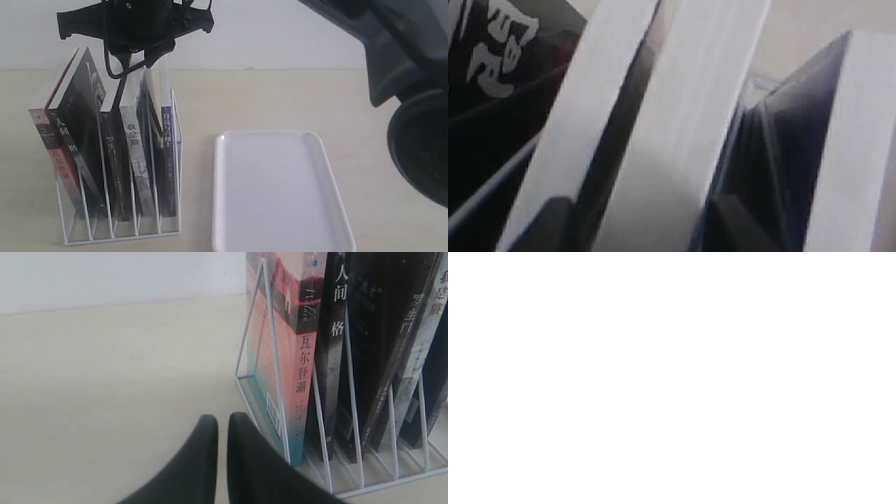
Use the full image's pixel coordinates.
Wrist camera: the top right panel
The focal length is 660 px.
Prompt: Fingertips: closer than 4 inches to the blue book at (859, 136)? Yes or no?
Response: yes

